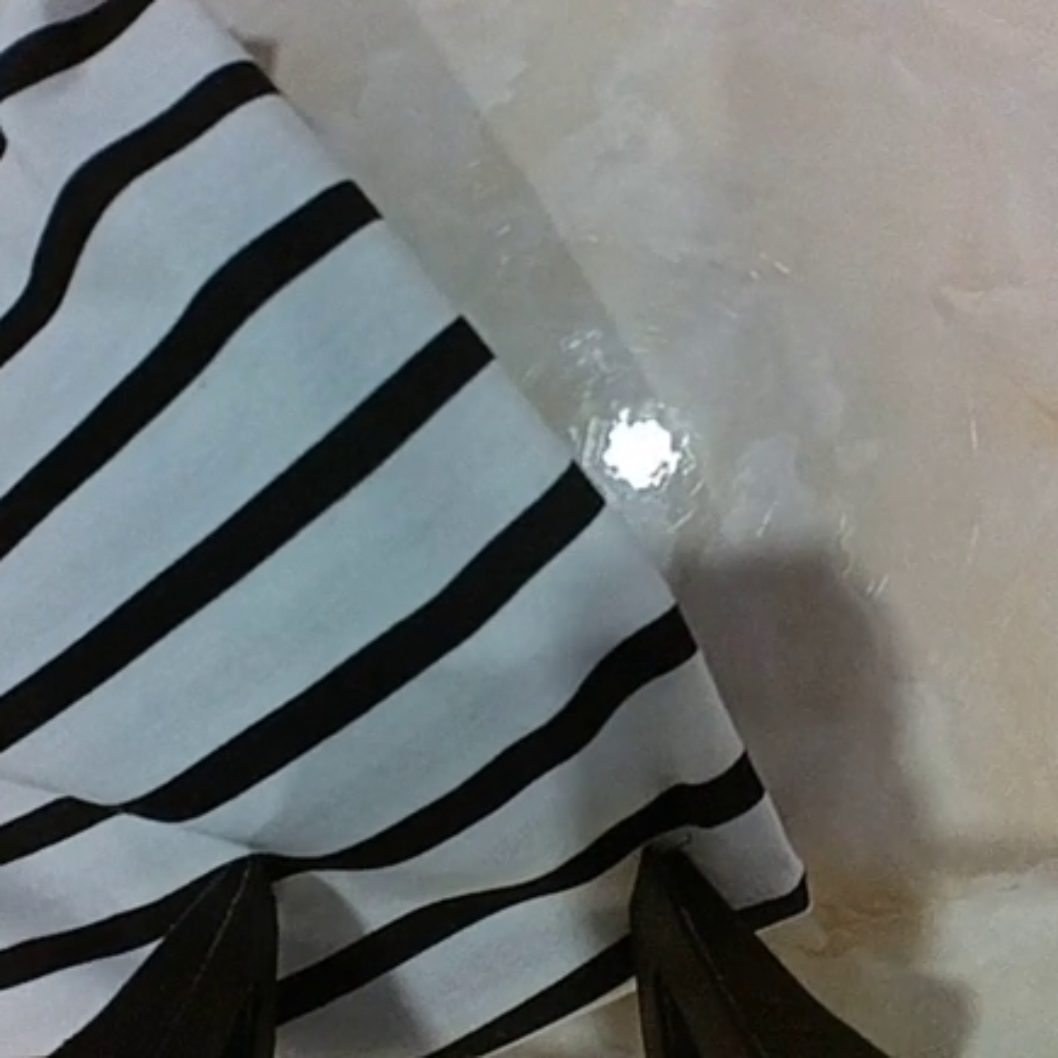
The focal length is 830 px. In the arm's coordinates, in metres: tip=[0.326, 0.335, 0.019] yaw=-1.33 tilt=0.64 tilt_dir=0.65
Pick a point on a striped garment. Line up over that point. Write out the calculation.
Striped garment: pixel (127, 547)
Where the gripper would land: (456, 897)
Error right in the image ≈ -0.042 m
Error up in the image ≈ 0.044 m
Image right, in the arm's axes = (cos(yaw), sin(yaw)) = (cos(-1.33), sin(-1.33)) = (0.238, -0.971)
Image up, in the arm's axes = (-sin(yaw), cos(yaw)) = (0.971, 0.238)
Move = error right × image right + error up × image up = -0.042 × (0.238, -0.971) + 0.044 × (0.971, 0.238) = (0.033, 0.051) m
Goal = tip + move = (0.326, 0.335) + (0.033, 0.051) = (0.359, 0.386) m
Length of the move = √(0.033² + 0.051²) = 0.061 m
Lined up before the move (within 0.02 m)? 0.061 ≥ 0.02, so no
